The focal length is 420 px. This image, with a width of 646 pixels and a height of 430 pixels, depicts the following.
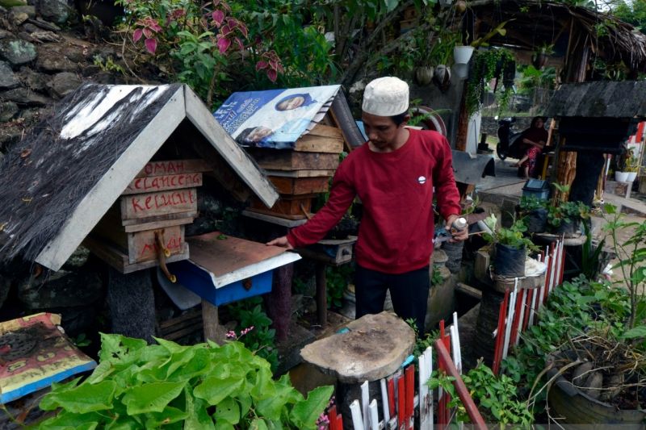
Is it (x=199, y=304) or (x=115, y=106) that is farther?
(x=199, y=304)

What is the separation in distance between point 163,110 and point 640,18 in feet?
66.5

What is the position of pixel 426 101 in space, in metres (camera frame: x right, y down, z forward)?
(2.02, -2.21, 8.07)

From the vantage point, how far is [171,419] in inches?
44.9

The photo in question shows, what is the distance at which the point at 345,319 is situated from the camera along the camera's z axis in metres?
4.30

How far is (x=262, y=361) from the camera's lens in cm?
148

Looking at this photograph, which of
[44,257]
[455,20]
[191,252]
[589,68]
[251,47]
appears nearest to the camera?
[44,257]

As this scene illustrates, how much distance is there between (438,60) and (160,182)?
5976mm

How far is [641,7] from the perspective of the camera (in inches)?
593

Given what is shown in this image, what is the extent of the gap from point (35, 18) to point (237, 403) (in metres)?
5.07

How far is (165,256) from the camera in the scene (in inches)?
82.7

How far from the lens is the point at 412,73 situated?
681 centimetres

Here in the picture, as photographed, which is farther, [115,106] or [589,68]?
[589,68]

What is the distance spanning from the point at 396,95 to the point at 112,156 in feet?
4.99

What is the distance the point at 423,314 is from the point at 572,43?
250 inches

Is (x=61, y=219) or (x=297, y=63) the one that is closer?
(x=61, y=219)

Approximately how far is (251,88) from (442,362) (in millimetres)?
3654

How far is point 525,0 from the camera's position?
20.2 ft

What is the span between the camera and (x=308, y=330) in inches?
156

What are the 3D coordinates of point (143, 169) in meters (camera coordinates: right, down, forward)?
(-0.85, -0.22, 1.98)

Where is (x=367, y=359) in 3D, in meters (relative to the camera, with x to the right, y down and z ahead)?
(0.21, 0.70, 2.01)

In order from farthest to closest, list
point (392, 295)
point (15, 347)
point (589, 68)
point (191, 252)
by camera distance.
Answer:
point (589, 68)
point (392, 295)
point (191, 252)
point (15, 347)

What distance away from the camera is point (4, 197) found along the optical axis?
7.02 ft
